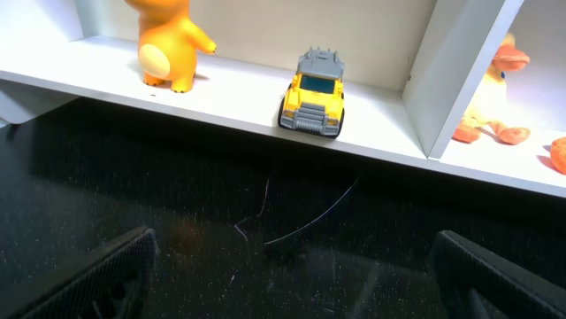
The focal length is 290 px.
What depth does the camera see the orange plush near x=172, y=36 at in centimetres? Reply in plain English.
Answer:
Estimated at 31 centimetres.
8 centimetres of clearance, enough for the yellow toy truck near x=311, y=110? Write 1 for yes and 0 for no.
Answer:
1
